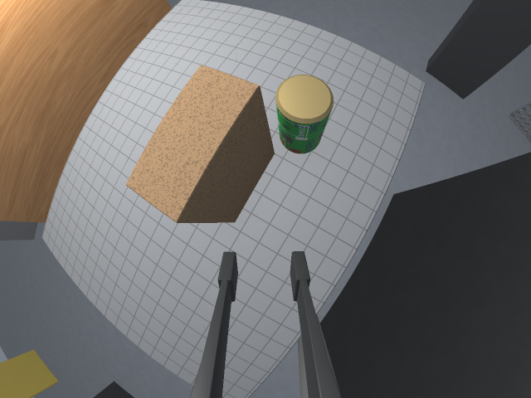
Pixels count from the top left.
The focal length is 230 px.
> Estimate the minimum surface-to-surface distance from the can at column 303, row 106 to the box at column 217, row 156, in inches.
0.7
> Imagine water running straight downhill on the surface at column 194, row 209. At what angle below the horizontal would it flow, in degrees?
90
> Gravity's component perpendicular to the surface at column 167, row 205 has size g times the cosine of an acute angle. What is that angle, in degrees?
0
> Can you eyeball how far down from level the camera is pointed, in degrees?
82
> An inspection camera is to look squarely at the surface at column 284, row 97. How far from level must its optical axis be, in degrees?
90
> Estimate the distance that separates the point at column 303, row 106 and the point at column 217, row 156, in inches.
4.7
